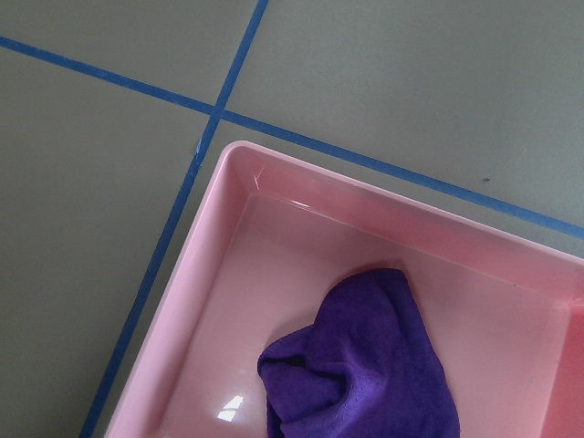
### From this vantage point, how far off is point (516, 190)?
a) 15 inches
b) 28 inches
a

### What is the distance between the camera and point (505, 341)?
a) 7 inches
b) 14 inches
b

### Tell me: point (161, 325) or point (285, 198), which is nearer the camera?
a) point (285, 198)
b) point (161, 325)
b

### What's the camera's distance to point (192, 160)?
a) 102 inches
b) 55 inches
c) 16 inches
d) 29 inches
c

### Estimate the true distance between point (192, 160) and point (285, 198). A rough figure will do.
4 inches

